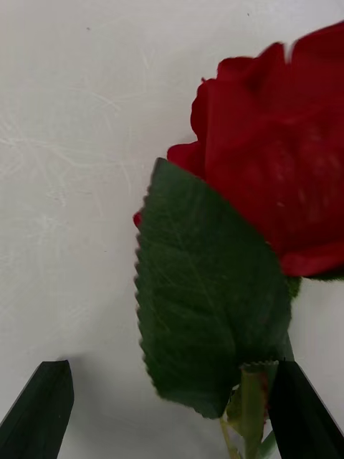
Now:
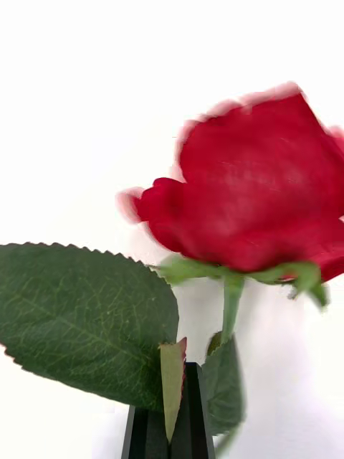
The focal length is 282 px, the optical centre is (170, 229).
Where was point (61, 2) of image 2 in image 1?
out of view
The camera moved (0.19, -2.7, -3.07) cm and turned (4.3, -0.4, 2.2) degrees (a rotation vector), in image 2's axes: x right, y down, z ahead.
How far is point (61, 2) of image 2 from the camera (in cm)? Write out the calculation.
Same point in image 1: out of view, so can't triangulate
Estimated depth ≈ 17.1 cm
